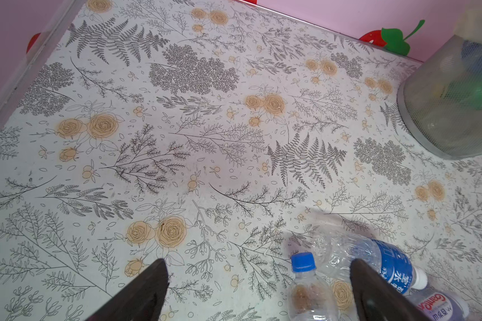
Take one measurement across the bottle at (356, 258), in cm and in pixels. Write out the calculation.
True size: about 16.6 cm
Edge pixels: (313, 245), (427, 281)
Size in the image = sqrt((427 - 313)^2 + (281 - 245)^2) = 120 px
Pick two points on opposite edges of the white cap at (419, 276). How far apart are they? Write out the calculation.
True size: about 2.9 cm
Edge pixels: (418, 289), (421, 268)
Size in the image = sqrt((421 - 418)^2 + (289 - 268)^2) = 21 px
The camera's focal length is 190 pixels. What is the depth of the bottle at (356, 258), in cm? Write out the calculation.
Distance = focal length * true size / size in the image = 190 * 16.6 / 120 = 26.3 cm
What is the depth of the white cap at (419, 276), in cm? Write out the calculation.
Distance = focal length * true size / size in the image = 190 * 2.9 / 21 = 26.2 cm
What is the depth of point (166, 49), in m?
0.348
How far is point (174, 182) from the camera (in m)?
0.277
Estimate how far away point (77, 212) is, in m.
0.242
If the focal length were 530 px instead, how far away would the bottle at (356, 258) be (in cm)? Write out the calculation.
Distance = focal length * true size / size in the image = 530 * 16.6 / 120 = 73.3 cm
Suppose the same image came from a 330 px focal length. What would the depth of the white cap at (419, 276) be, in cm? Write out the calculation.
Distance = focal length * true size / size in the image = 330 * 2.9 / 21 = 45.6 cm
